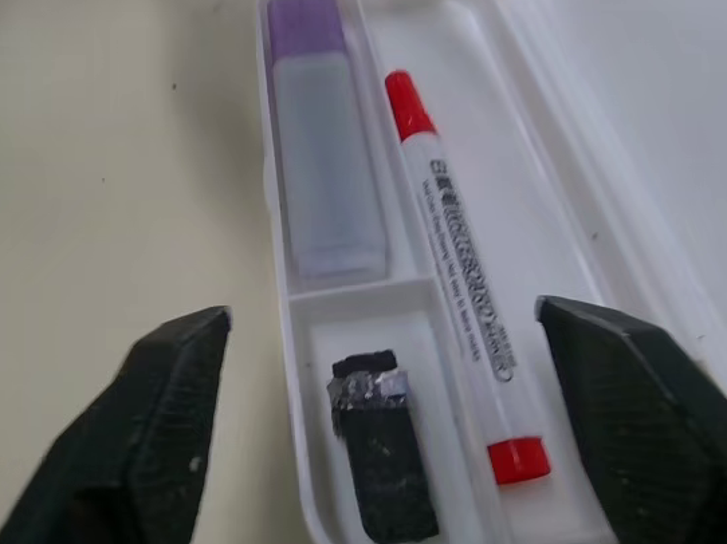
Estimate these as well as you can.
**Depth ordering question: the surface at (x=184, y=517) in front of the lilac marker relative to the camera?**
Yes

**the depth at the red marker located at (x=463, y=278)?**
142 mm

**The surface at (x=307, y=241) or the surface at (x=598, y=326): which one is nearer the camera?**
The surface at (x=598, y=326)

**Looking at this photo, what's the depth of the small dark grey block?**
122 mm

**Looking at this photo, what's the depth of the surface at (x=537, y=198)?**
171 mm

